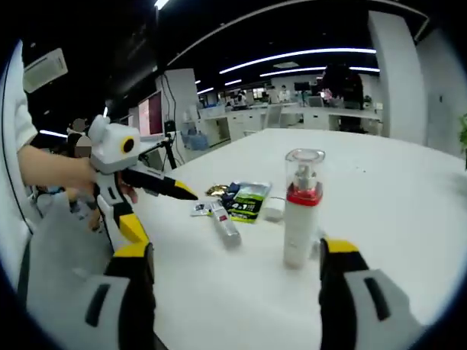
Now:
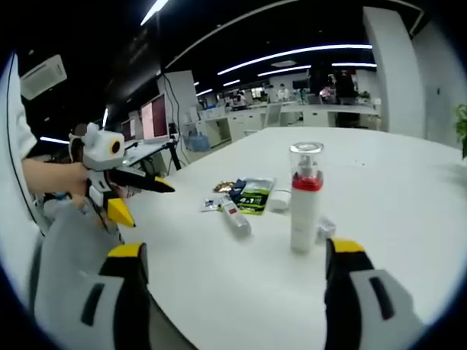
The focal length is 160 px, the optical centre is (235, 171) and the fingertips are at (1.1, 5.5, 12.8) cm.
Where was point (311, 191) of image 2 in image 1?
[308, 206]
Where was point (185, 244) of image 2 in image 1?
[173, 251]
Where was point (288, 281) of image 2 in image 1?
[278, 298]
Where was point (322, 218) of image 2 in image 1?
[319, 232]
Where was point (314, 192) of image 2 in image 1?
[312, 207]
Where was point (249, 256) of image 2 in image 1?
[239, 268]
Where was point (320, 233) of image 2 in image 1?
[315, 247]
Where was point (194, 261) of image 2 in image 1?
[180, 269]
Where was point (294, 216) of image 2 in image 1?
[289, 229]
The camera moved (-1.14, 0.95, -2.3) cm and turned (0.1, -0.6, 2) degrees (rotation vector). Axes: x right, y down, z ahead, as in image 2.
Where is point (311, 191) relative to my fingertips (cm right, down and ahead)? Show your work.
Match in image 1: (308, 206)
Lens distortion: small
Without the rotation = (308, 206) rotated by (-0.1, 0.6, -2) degrees = (311, 204)
Disparity in y = 204 - 191 = 13 px
Pixels from centre = 204 - 171 = 33 px
Depth = (focal length * move down - pixels from centre * move ahead) / disparity = (160 * 0.95 - 33 * (-2.3)) / 13 = (152 - (-75.9)) / 13 = 227.9 / 13 = 17.5 cm
Right of the camera: about 9.1 cm
Down from the camera: about 2.4 cm
From the fingertips = (right, down, depth) - fingertips = (9.1, 2.4, 17.5) - (1.1, 5.5, 12.8) = (8.0, -3.1, 4.7) cm
Between the fingers? no
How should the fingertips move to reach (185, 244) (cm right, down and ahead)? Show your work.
Match in image 1: (173, 251)
Lens distortion: too large to triangulate
Depth: about 28.5 cm
Right of the camera: about -10.0 cm
Down from the camera: about 14.6 cm
From the fingertips = (right, down, depth) - fingertips = (-10.0, 14.6, 28.5) - (1.1, 5.5, 12.8) = (-11.1, 9.1, 15.7) cm
Between the fingers? no
